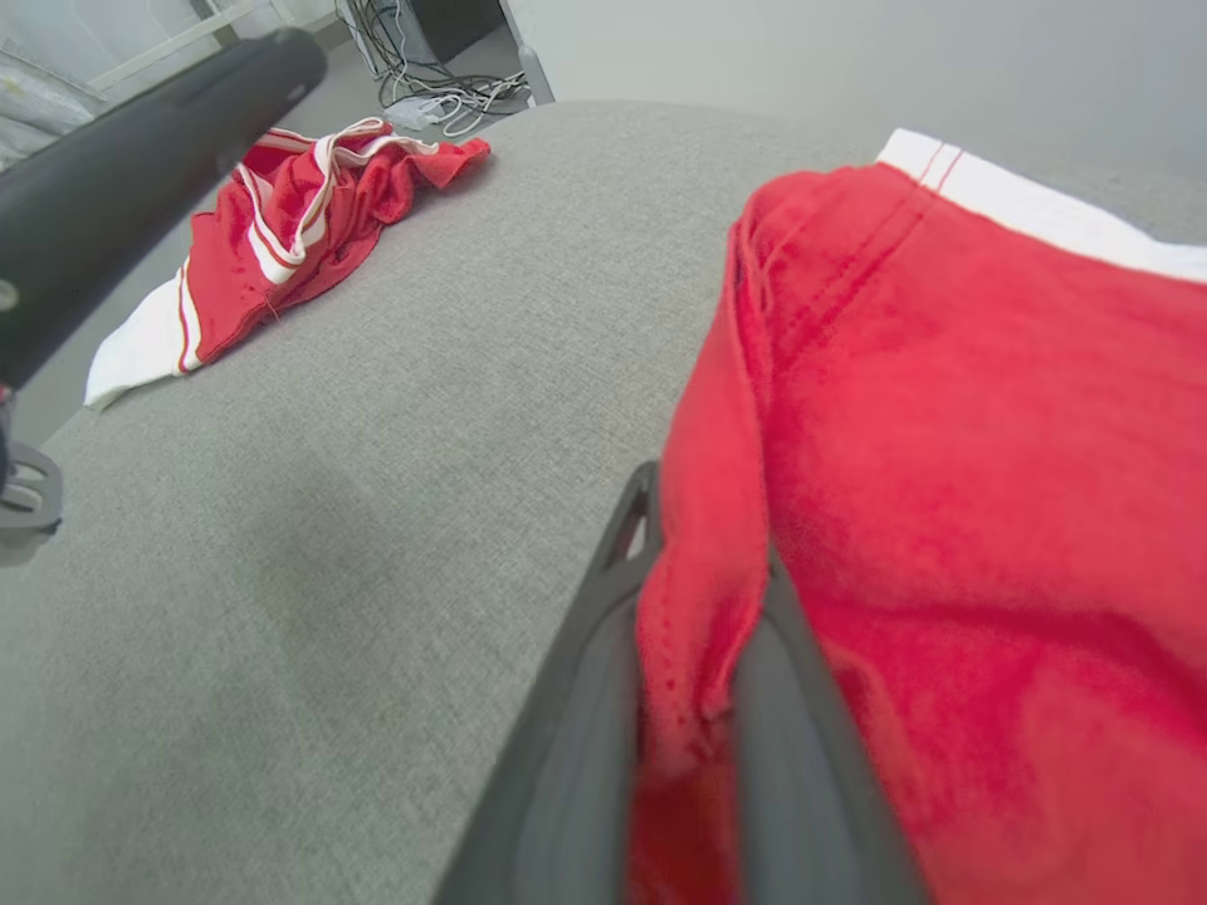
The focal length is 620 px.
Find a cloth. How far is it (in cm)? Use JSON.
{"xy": [313, 192], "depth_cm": 35.8}
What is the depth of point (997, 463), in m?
0.125
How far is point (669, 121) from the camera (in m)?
0.398
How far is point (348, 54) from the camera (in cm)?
222.3
